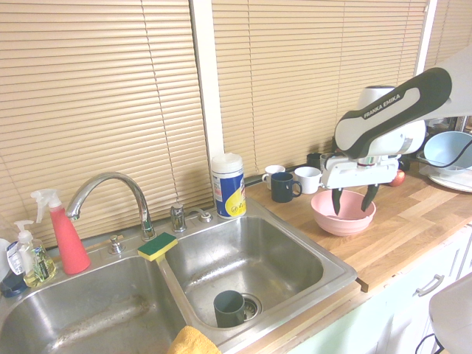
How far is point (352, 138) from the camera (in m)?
0.58
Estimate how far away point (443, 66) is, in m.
0.43
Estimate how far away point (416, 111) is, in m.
0.45
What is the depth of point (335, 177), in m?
0.74
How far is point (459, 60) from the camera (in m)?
0.41
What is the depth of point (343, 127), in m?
0.60
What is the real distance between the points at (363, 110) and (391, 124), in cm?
7.2
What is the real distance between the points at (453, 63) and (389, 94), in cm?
9.7
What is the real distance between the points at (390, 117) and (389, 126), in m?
0.01
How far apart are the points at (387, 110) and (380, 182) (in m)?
0.33
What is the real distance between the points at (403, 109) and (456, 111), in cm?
6.9
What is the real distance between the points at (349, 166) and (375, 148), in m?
0.16
